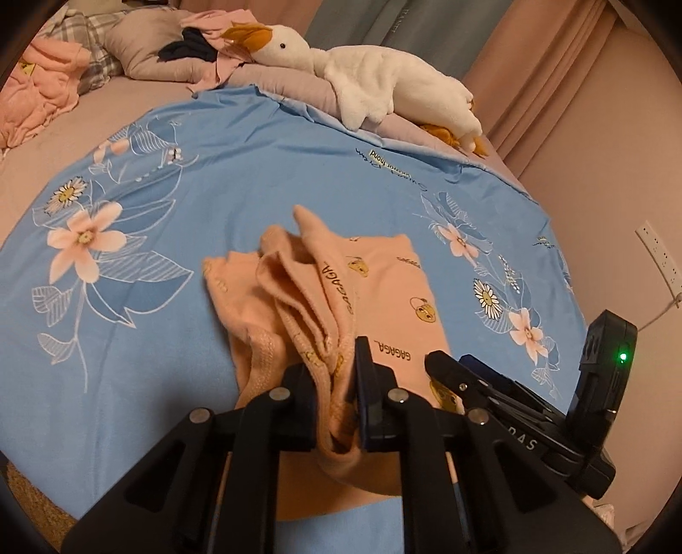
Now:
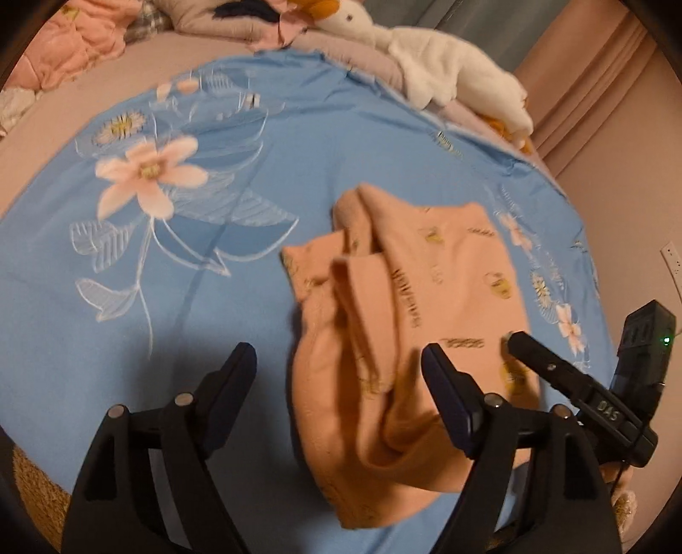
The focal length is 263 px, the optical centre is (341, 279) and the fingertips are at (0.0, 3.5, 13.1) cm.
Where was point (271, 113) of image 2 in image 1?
[185, 166]
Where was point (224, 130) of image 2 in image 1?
[143, 190]
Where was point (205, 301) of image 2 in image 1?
[118, 348]
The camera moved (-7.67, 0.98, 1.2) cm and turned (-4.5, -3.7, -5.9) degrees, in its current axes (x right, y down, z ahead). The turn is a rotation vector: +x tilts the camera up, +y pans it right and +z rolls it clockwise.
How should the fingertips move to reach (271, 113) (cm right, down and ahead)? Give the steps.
Match in image 1: (185, 166)
Lens distortion: too large to triangulate
Estimated depth ≈ 24.5 cm
Right of the camera ≈ -8.0 cm
Down from the camera ≈ -18.7 cm
Offset = (right, down, depth) - fingertips = (-8.0, -18.7, 24.5) - (0.0, 3.5, 13.1) = (-8.0, -22.2, 11.4) cm
Would the fingertips close on that exact spot? no
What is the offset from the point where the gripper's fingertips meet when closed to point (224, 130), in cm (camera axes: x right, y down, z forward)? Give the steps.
Match in image 1: (143, 190)
Lens distortion: too large to triangulate
Estimated depth ≈ 20.8 cm
Right of the camera ≈ -11.5 cm
Down from the camera ≈ -14.6 cm
Offset = (right, down, depth) - fingertips = (-11.5, -14.6, 20.8) - (0.0, 3.5, 13.1) = (-11.5, -18.1, 7.7) cm
Would the fingertips close on that exact spot? no
